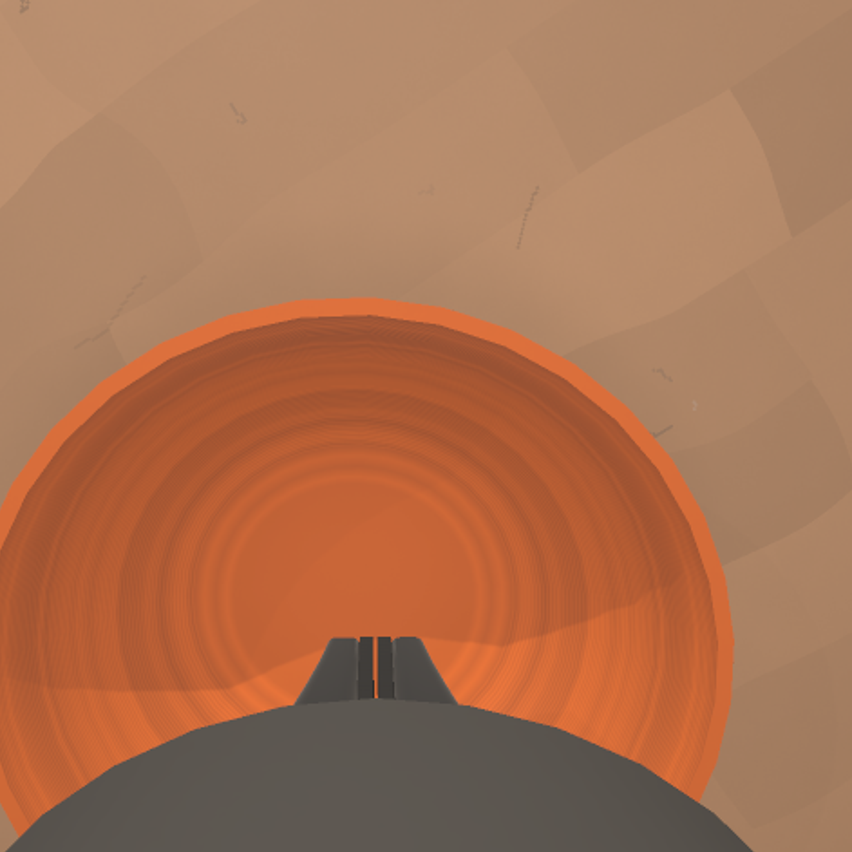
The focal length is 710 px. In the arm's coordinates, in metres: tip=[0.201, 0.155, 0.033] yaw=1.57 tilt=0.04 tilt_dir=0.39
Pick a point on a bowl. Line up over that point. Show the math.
Bowl: pixel (342, 527)
Where the gripper would land: (371, 568)
Offset right in the image ~ -0.007 m
Offset up in the image ~ 0.010 m
Image right, in the arm's axes = (cos(yaw), sin(yaw)) = (cos(1.57), sin(1.57)) = (0.001, 1.000)
Image up, in the arm's axes = (-sin(yaw), cos(yaw)) = (-1.000, 0.001)
Move = offset right * image right + offset up * image up = -0.007 * (0.001, 1.000) + 0.010 * (-1.000, 0.001) = (-0.010, -0.007) m
Target = tip + move = (0.201, 0.155) + (-0.010, -0.007) = (0.191, 0.148) m
Length of the move = sqrt((-0.010)**2 + (-0.007)**2) = 0.012 m
Already lined up (within 0.02 m)? 0.012 < 0.02, so yes
